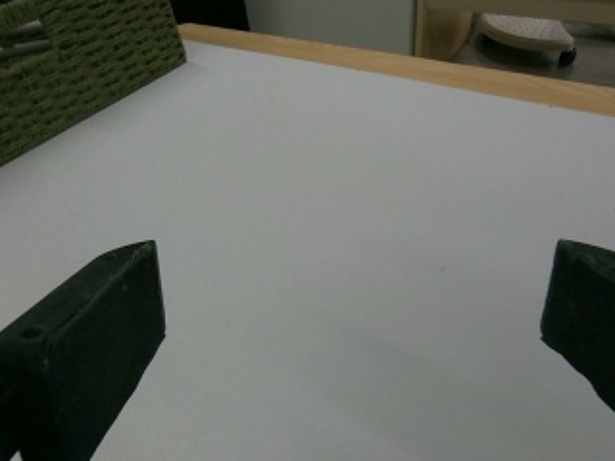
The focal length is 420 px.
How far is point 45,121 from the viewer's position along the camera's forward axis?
16.58 inches

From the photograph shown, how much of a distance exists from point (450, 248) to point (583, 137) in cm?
16.8

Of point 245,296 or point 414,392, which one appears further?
point 245,296

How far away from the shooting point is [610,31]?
1746 millimetres

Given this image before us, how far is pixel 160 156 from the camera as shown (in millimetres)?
383

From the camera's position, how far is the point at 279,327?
0.24 meters

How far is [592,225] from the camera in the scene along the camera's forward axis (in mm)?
263

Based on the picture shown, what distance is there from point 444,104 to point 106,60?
1.171 feet

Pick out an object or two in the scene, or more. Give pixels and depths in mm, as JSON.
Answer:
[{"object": "basket", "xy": [52, 87], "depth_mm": 417}]

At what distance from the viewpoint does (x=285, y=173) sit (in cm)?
34.1

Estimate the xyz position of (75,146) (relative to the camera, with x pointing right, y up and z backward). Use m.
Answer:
(-0.229, 0.083, -0.415)

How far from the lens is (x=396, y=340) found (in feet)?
0.74

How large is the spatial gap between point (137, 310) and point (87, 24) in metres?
0.46

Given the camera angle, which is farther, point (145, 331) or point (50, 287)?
point (50, 287)

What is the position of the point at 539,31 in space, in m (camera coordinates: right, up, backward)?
(0.908, 0.780, -1.609)

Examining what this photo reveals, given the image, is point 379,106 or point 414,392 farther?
point 379,106

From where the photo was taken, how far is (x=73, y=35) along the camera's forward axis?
41.9 centimetres

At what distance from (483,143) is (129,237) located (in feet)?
0.94
